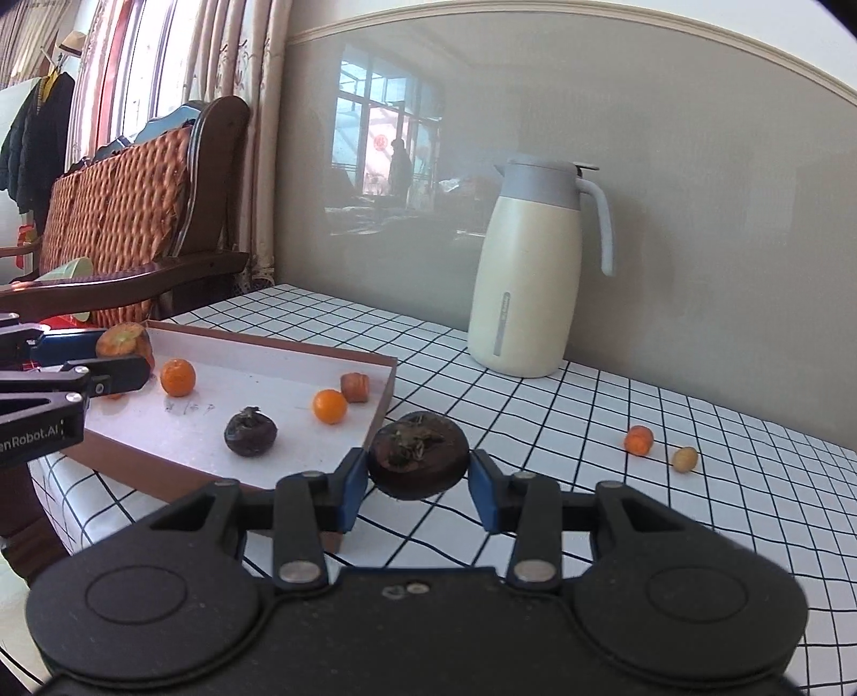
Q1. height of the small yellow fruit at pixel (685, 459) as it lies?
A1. approximately 2.4 centimeters

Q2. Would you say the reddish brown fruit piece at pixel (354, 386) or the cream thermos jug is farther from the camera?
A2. the cream thermos jug

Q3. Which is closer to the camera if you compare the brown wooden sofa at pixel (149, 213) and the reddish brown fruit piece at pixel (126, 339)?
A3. the reddish brown fruit piece

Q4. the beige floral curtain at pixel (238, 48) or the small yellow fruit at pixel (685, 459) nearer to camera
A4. the small yellow fruit

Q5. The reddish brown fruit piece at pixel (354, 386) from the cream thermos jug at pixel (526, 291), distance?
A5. approximately 22.4 centimeters

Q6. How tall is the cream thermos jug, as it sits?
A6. approximately 25.6 centimeters

